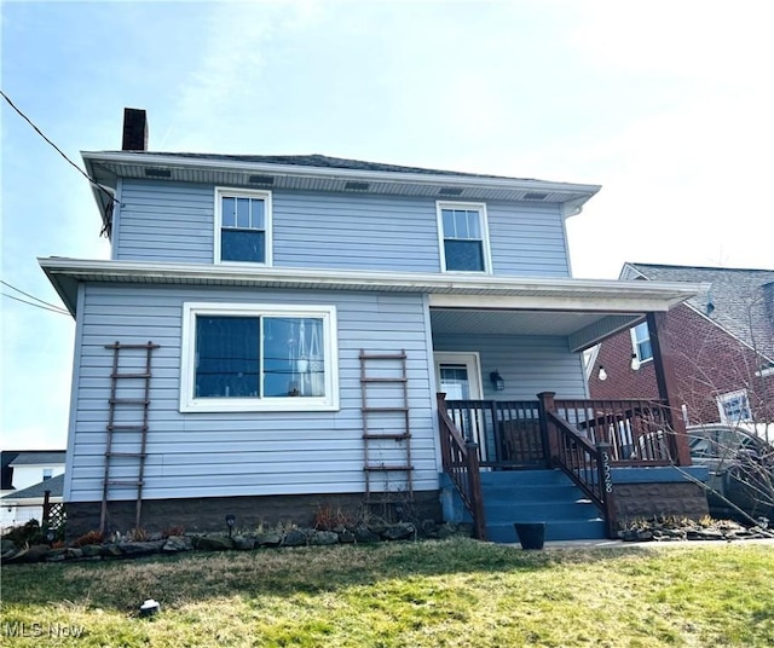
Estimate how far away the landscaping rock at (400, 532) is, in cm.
751.2
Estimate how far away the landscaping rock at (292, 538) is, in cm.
729.1
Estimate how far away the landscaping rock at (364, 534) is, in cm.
741.0
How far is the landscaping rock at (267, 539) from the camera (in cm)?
721.5
